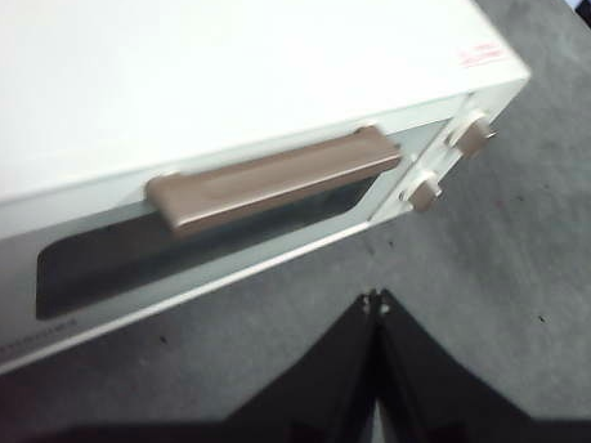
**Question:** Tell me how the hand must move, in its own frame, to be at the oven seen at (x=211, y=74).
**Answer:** 3.2 inches left, then 0.9 inches up, then 7.3 inches forward

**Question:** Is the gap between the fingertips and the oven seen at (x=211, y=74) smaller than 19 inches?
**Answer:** yes

